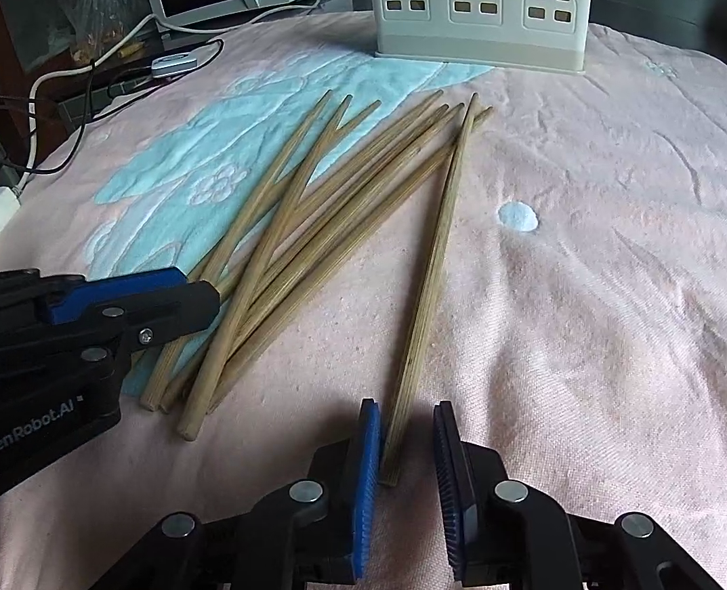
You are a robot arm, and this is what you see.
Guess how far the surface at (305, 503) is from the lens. It's 7.1 centimetres away.
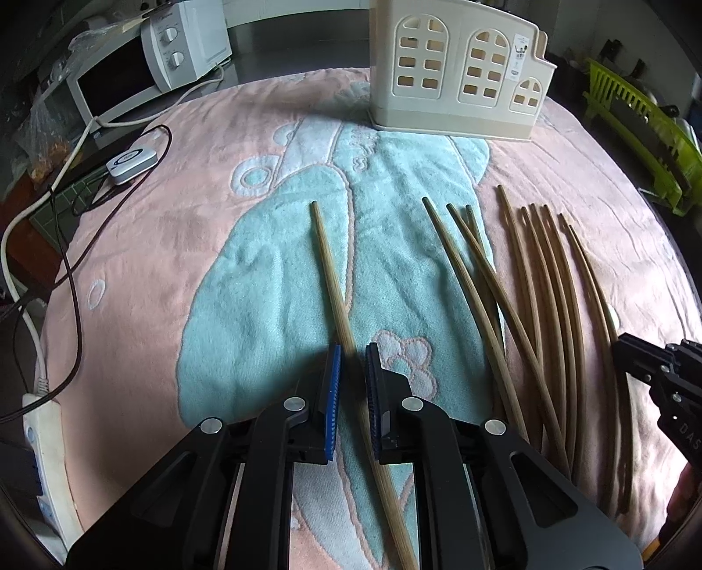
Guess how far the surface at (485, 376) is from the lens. It's 12.1 centimetres away.
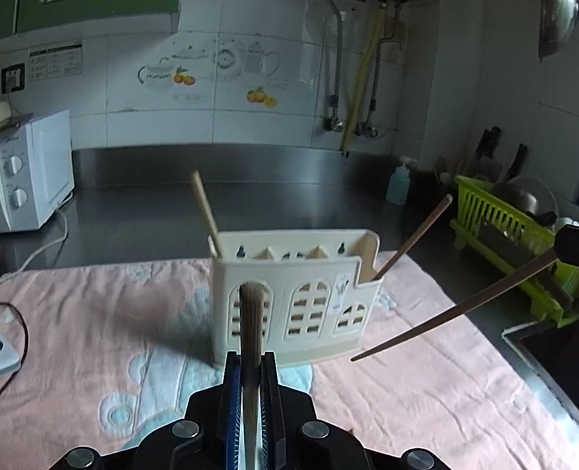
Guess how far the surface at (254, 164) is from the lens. It's 108.7 centimetres away.
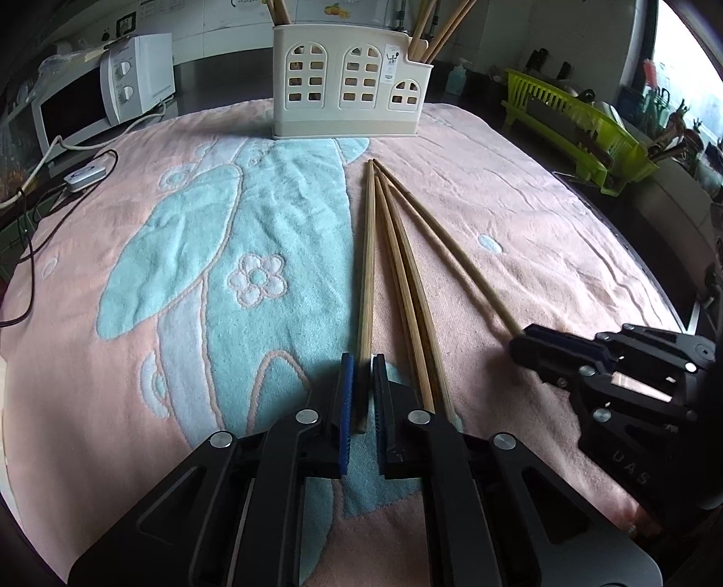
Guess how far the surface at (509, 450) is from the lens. It's 6.1 centimetres away.
